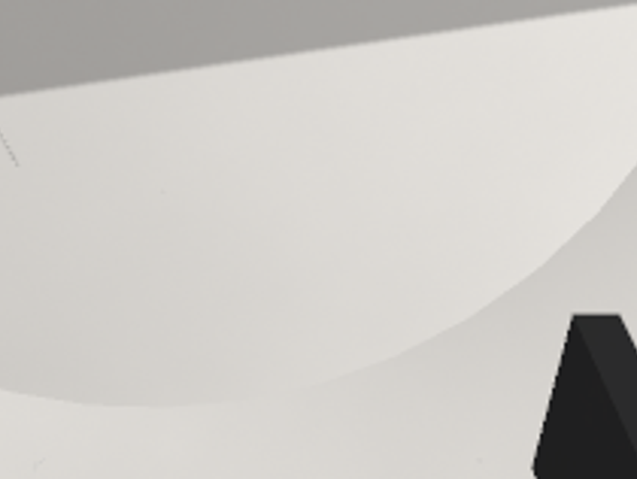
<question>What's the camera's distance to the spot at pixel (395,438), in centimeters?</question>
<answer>~20.9 cm</answer>
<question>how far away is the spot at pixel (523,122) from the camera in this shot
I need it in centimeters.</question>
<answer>~18.1 cm</answer>
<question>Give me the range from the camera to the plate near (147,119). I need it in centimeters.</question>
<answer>~17.1 cm</answer>
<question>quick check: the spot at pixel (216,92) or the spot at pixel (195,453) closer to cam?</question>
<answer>The spot at pixel (216,92)</answer>
